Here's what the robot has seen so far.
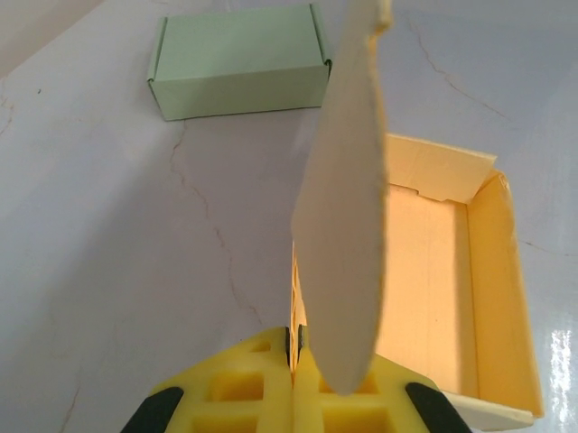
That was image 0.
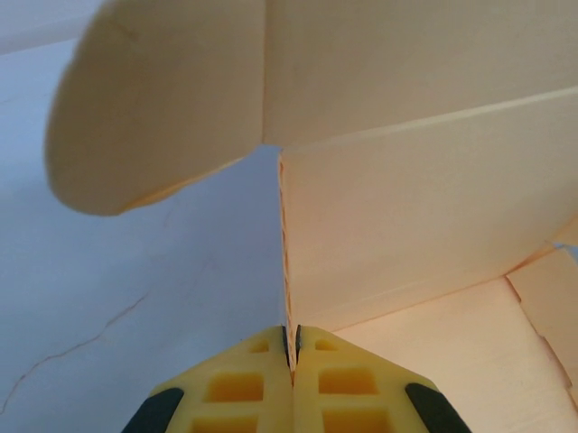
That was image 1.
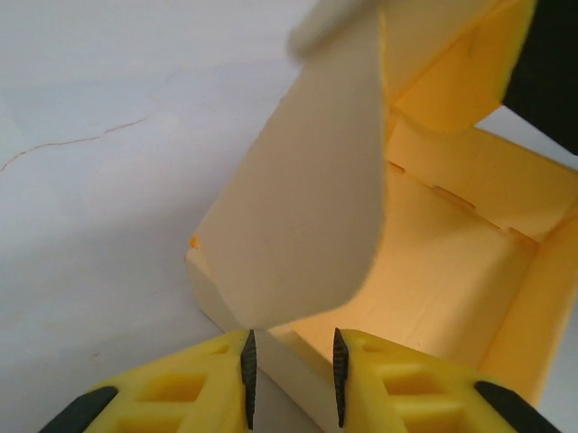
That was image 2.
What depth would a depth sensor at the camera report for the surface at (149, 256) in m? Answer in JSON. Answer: {"result_m": 0.161}
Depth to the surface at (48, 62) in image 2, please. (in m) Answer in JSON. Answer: {"result_m": 0.252}
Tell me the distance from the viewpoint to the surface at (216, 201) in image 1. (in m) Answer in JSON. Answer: {"result_m": 0.240}
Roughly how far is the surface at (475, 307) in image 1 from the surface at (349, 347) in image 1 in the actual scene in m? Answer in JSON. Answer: {"result_m": 0.159}
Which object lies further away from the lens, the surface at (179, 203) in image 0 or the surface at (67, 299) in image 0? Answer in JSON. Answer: {"result": "surface at (179, 203) in image 0"}
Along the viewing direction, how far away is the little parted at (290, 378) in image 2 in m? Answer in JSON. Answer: {"result_m": 0.119}
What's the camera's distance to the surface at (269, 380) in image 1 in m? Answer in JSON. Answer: {"result_m": 0.066}
